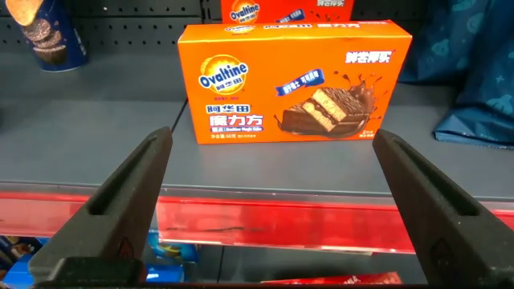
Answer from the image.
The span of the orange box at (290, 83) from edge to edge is 11.7 cm.
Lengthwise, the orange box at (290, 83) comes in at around 19.7 cm.
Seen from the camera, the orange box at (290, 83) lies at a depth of 24.7 cm.
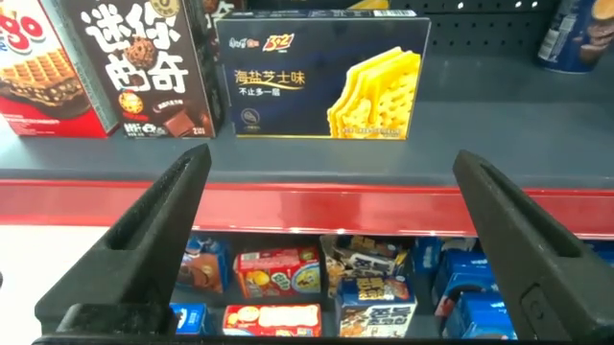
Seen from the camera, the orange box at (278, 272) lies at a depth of 56.9 cm.
